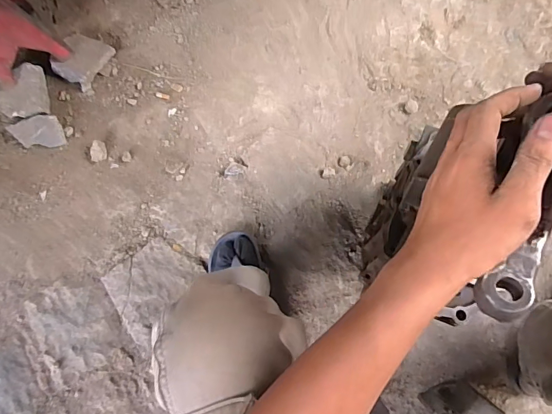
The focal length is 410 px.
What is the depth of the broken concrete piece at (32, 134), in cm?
86.8
